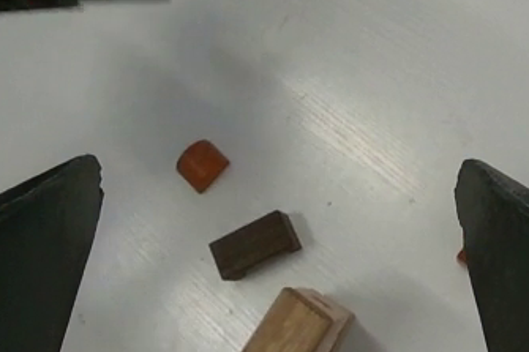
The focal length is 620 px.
Which would a vertical shutter slit moving right-to-left across the frame expose first, the low tower or the small reddish rounded block at (201, 164)?

the low tower

If this photo were mirrored by mistake, on which side of the small reddish rounded block at (201, 164) would the low tower appear, right or left?

left

Assuming the low tower and the small reddish rounded block at (201, 164) were identical in real size, which would cover more pixels, the low tower or the small reddish rounded block at (201, 164)?

the low tower

Would a stick that only spans the distance from the camera to the small reddish rounded block at (201, 164) be long enough to touch the low tower from the camera?

yes

